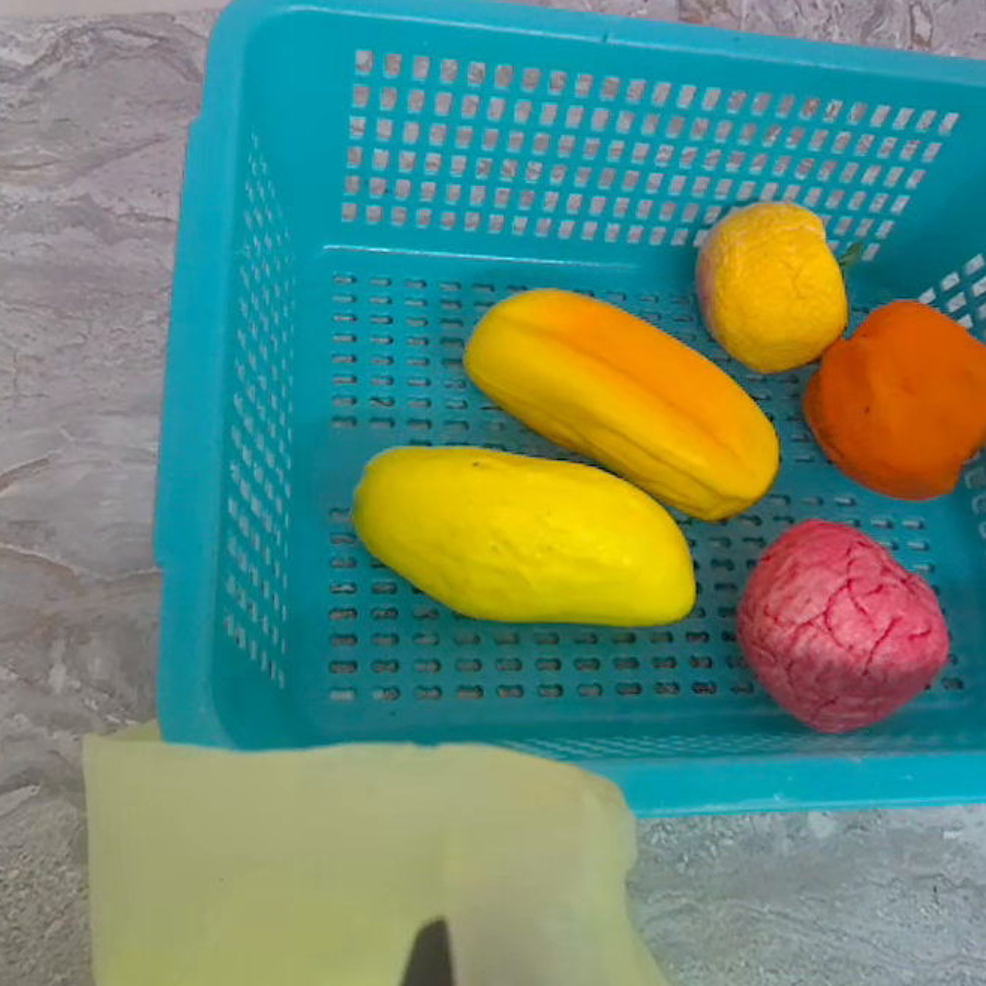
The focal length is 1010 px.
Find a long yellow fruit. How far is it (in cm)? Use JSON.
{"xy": [520, 538], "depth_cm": 34.2}
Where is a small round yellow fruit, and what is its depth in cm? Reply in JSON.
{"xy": [770, 282], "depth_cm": 40.3}
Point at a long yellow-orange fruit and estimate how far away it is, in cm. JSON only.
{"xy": [591, 376], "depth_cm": 38.0}
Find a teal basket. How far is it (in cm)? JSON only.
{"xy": [430, 152], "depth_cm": 40.6}
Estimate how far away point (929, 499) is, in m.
0.440
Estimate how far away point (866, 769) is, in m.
0.276
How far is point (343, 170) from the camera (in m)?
0.407
